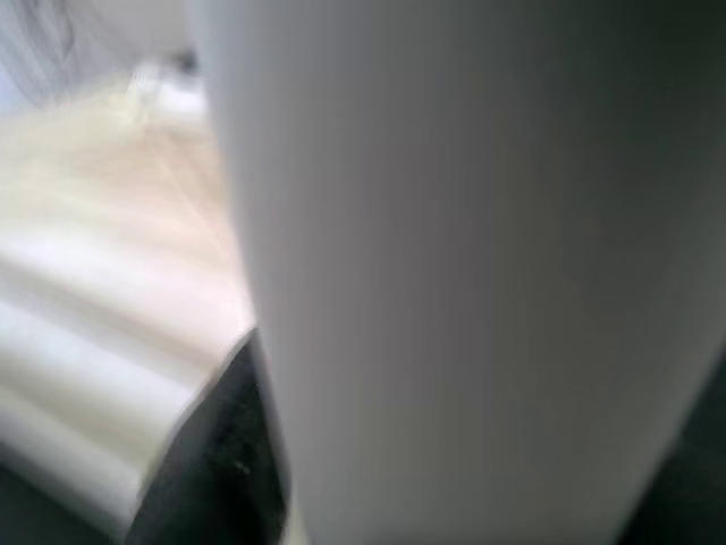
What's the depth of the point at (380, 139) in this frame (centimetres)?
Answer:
4
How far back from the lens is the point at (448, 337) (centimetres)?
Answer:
5
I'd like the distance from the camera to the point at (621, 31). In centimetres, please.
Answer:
4
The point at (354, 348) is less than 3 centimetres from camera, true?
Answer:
Nope.
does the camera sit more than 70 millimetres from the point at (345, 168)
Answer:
Nope.
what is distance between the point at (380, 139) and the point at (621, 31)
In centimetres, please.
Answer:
2
